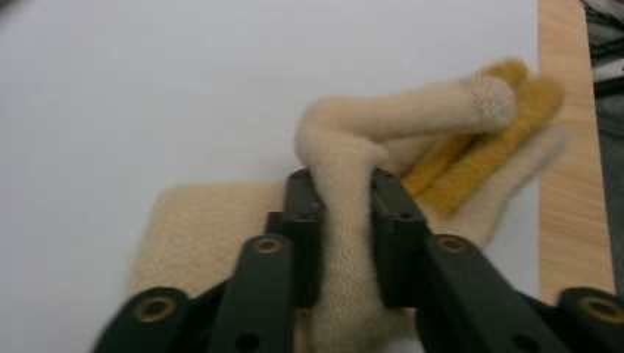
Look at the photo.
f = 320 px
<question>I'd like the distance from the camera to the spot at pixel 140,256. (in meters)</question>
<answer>Somewhere near 0.117 m.</answer>
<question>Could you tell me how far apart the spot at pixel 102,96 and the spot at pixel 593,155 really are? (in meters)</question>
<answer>Roughly 0.271 m.</answer>
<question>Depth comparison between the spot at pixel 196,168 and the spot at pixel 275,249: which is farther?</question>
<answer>The spot at pixel 196,168 is further away.</answer>
